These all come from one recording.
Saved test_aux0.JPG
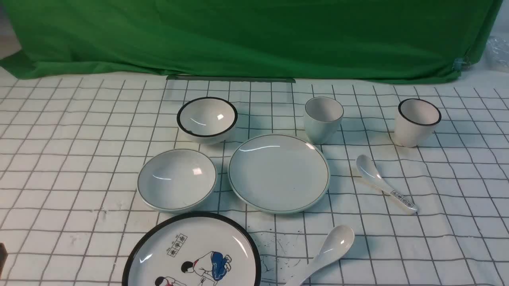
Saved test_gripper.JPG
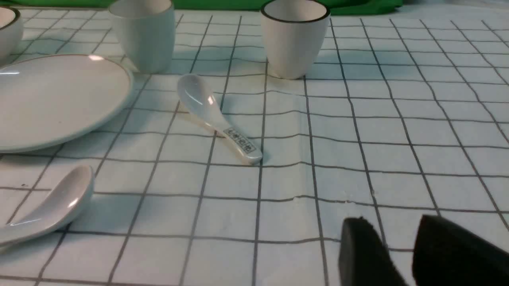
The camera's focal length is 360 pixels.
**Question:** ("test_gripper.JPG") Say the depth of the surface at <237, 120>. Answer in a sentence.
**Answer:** The depth of the surface at <237, 120> is 0.387 m.

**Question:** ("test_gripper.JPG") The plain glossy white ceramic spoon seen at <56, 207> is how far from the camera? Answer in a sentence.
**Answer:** In camera coordinates, the plain glossy white ceramic spoon seen at <56, 207> has a depth of 0.280 m.

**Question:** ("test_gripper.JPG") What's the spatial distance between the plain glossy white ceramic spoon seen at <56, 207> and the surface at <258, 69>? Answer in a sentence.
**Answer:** The real-world distance between the plain glossy white ceramic spoon seen at <56, 207> and the surface at <258, 69> is approximately 0.284 m.

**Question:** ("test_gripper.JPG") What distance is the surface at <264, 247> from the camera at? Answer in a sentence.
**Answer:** The surface at <264, 247> lies at roughly 0.269 m from the camera.

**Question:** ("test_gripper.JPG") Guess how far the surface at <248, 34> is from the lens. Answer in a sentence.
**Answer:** The depth of the surface at <248, 34> is 0.548 m.

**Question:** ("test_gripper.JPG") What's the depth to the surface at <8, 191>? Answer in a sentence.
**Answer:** The depth of the surface at <8, 191> is 0.307 m.

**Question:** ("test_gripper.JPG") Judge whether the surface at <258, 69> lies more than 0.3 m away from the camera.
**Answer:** yes

